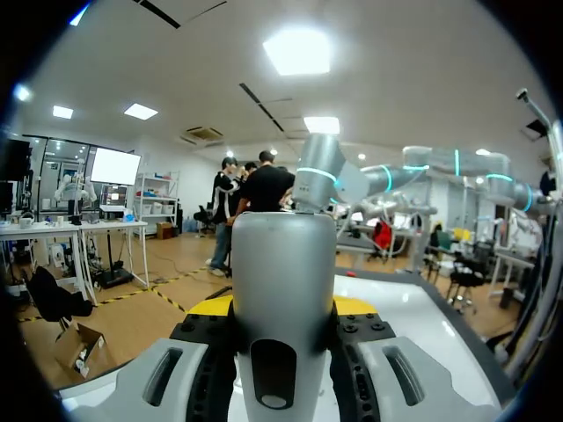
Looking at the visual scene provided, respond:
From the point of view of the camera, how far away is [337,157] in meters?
0.425

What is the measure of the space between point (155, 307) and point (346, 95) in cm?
335.6

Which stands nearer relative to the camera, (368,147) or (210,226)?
(368,147)

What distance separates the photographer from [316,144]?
419 millimetres

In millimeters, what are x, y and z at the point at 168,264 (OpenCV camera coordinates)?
(-1799, 722, 2388)

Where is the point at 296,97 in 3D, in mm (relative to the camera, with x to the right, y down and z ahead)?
(161, -1746, 2303)

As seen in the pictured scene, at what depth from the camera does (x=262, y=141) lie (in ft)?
13.839

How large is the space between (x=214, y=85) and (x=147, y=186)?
3.171 meters

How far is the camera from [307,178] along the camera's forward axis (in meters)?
0.417

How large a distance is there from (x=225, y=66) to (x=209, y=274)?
275.7 centimetres

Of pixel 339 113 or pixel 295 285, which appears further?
pixel 339 113

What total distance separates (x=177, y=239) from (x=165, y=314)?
122.90 inches

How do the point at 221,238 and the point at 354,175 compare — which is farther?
the point at 221,238

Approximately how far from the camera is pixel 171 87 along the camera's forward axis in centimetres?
183.7

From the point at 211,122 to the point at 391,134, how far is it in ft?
11.512

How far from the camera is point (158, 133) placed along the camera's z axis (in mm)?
3441

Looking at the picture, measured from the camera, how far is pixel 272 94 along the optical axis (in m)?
2.279

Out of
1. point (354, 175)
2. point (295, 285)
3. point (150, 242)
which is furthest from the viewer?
point (150, 242)

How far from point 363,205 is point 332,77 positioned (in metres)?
1.609

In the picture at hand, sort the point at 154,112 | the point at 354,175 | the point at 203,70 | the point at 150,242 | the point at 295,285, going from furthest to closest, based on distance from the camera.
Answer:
the point at 150,242 → the point at 154,112 → the point at 203,70 → the point at 354,175 → the point at 295,285

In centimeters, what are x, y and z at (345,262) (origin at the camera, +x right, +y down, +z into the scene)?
(118.2, 90.2, 350.6)

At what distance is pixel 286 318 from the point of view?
0.232ft

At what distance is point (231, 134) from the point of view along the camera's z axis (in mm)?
3817
